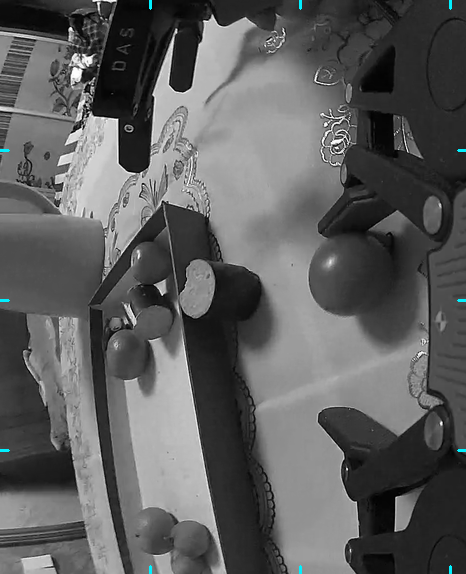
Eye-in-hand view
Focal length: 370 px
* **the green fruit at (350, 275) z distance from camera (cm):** 12.2
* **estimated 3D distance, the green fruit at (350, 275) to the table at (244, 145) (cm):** 15.1
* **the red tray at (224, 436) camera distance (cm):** 19.7
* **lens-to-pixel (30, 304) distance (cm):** 44.7
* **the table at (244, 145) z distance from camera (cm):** 23.8
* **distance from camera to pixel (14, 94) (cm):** 264.8
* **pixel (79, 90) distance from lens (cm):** 295.7
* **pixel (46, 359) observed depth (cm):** 121.4
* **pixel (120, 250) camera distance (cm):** 40.8
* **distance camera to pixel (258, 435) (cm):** 20.0
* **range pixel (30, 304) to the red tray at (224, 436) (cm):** 37.4
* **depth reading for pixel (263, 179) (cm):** 21.9
